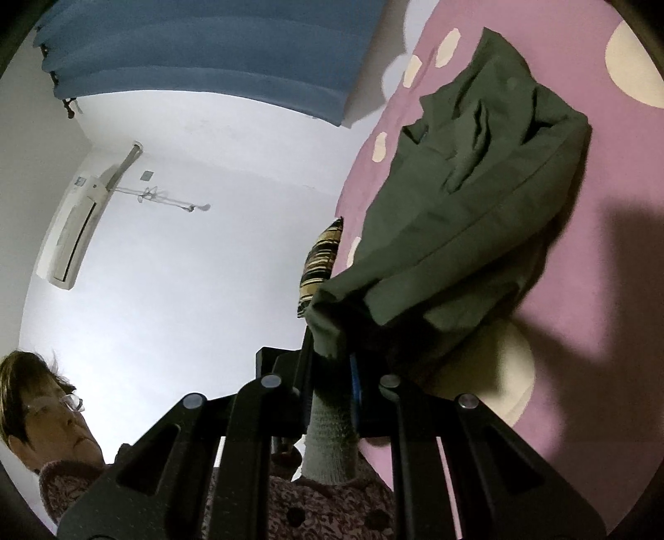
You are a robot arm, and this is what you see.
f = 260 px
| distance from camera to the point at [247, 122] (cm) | 112.2 |
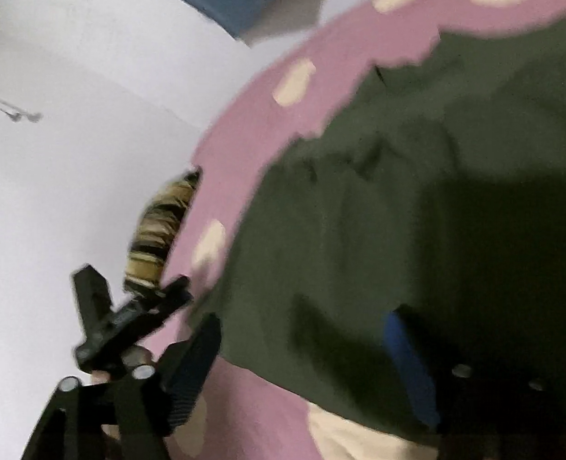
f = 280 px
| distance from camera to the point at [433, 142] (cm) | 16.3 |
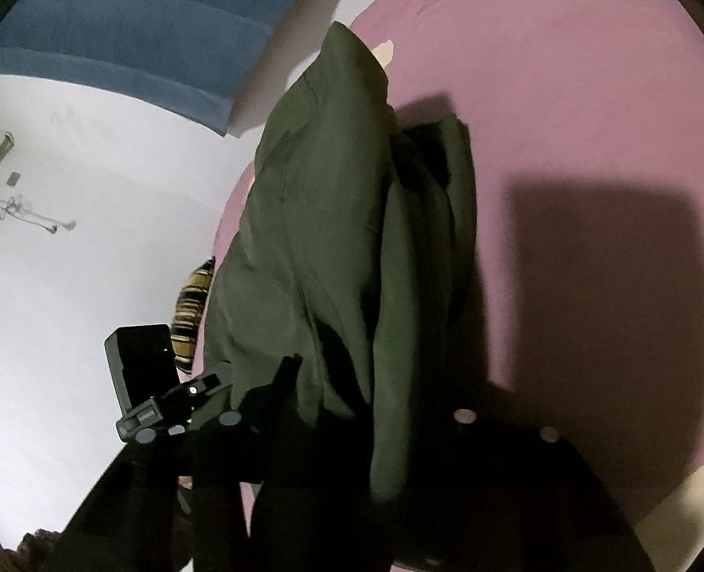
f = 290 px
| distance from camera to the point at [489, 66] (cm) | 12.1 |
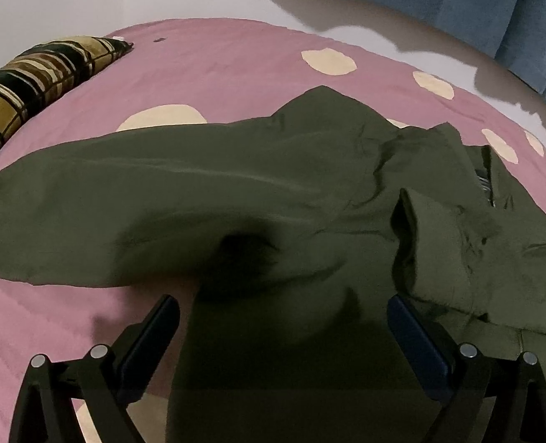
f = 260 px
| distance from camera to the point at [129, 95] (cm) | 27.6 |
